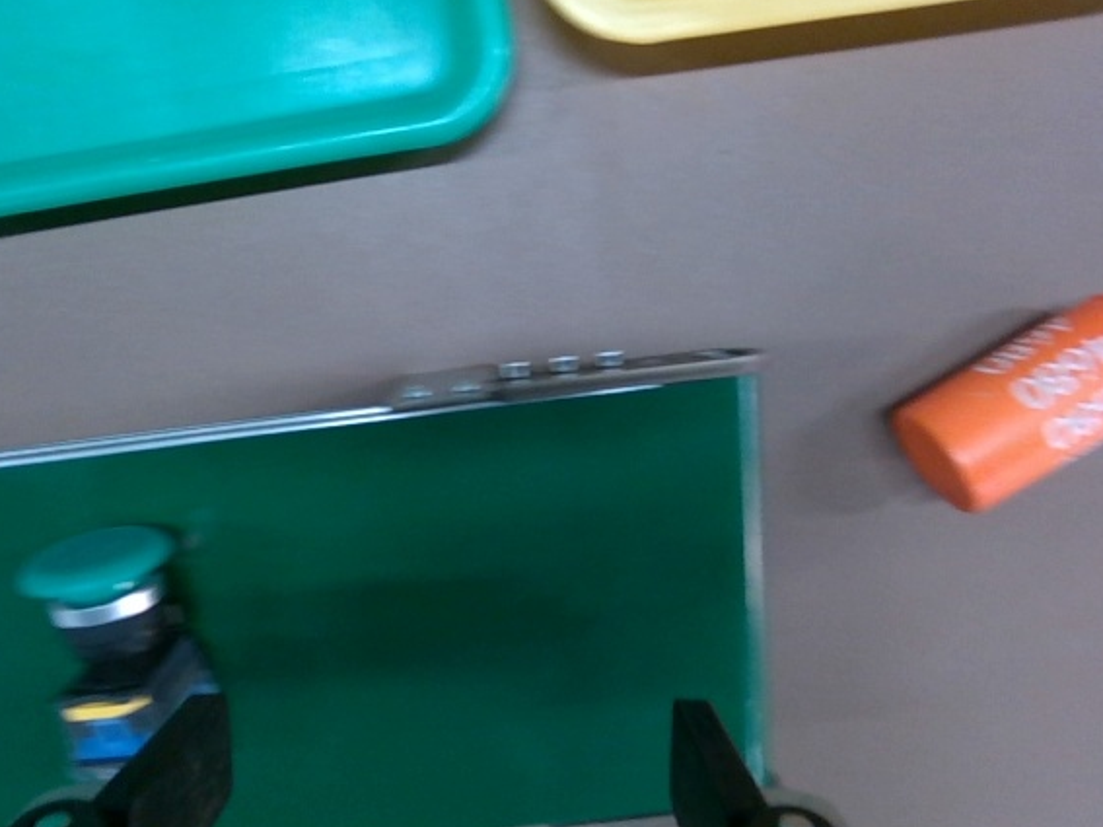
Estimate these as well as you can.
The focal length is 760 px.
Question: length the green-capped button please
Use cm.
Answer: 4.7

